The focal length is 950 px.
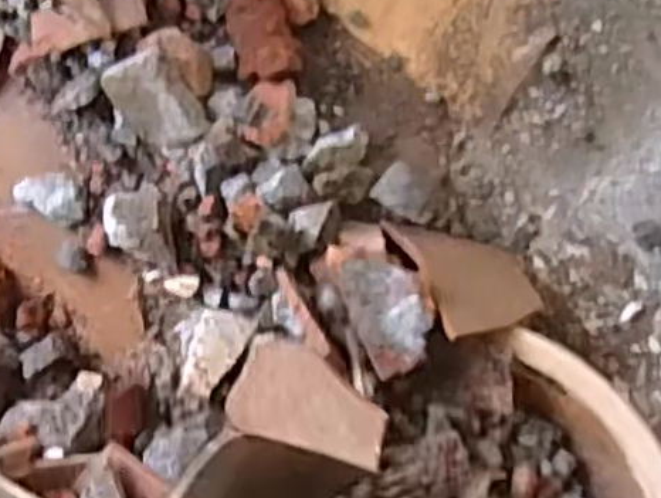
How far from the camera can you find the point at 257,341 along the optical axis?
890 millimetres

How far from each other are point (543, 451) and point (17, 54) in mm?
599

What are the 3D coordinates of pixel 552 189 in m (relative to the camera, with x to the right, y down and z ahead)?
(0.208, -0.056, 0.884)

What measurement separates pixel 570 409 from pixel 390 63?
352 mm

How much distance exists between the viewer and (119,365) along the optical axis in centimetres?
91.5

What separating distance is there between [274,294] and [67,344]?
201mm

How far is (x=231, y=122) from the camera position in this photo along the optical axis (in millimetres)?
838

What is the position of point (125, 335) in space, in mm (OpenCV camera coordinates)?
(-196, 83, 917)

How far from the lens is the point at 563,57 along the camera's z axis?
864 mm

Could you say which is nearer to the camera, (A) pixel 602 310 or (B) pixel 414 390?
(B) pixel 414 390

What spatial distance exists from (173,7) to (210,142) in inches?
5.32

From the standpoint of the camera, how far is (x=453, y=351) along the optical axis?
824mm

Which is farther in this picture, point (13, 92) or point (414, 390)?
point (13, 92)

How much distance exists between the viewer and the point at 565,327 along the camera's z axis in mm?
901

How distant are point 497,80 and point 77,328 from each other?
18.09 inches

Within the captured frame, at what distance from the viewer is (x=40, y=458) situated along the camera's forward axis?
0.853 meters

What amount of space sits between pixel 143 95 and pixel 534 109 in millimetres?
354

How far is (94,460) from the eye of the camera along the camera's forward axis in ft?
2.736

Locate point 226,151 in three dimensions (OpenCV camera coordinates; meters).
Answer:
(-0.091, -0.086, 0.834)

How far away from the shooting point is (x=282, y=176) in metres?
0.841
